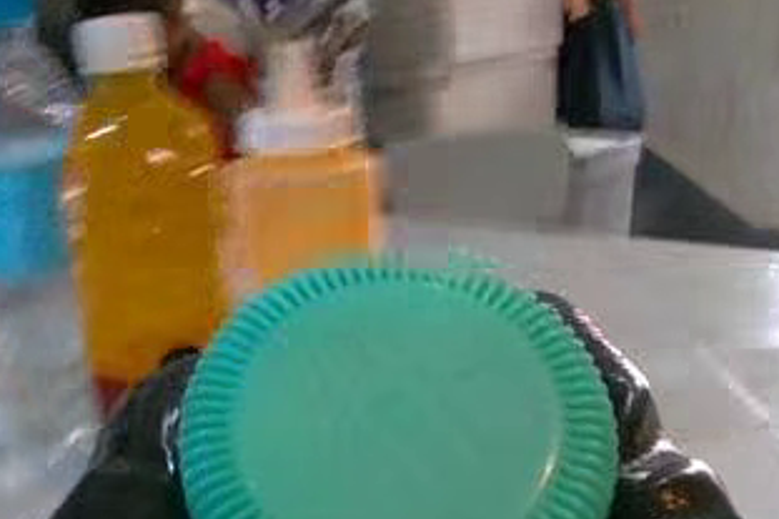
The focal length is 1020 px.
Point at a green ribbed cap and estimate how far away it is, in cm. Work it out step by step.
Position in the image: (397, 470)
Endpoints: (181, 480), (614, 480)
Size in the image = 614 - 181 = 433 px
Actual size ≈ 3.1 cm
Depth = focal length · actual size / size in the image = 1020 · 3.1 / 433 = 7.3 cm
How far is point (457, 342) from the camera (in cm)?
7.7
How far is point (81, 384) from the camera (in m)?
0.453
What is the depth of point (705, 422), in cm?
45.7
